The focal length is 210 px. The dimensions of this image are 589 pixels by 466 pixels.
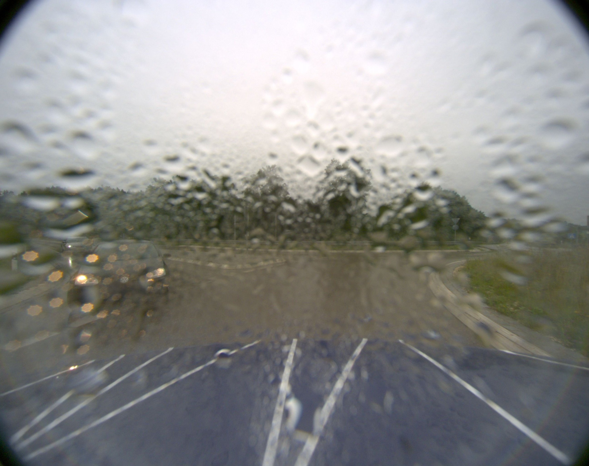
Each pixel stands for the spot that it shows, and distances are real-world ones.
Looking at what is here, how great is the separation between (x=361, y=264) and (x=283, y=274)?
16.9 feet

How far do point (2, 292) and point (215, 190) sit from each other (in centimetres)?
3795

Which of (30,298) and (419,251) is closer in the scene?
(30,298)

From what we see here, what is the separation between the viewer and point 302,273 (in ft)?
29.1

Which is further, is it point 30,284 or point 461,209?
point 461,209

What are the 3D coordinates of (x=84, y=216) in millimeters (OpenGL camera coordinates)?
(-52647, 4629, -51660)

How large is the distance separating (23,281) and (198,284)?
561 centimetres

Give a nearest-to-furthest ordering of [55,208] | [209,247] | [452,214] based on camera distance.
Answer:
1. [209,247]
2. [452,214]
3. [55,208]

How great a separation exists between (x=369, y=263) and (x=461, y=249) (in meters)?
16.5

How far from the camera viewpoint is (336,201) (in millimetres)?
30018

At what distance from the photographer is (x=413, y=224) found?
2878 centimetres

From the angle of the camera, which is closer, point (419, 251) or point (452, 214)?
point (419, 251)

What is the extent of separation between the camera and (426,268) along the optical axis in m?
10.2

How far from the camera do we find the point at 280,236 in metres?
36.2

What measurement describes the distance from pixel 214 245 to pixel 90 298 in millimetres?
21187

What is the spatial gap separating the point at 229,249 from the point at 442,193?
4357 centimetres

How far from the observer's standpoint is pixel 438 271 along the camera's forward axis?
9.22 m

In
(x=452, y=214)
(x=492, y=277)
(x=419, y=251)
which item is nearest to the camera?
(x=492, y=277)

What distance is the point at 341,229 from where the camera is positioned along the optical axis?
30.1m

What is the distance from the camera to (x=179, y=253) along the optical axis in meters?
16.2

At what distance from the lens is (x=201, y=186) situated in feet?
109

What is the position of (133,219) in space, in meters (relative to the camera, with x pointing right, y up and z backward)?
(-36.63, 3.57, -46.85)

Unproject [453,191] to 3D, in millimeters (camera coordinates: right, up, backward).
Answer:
(36843, 10092, -48284)
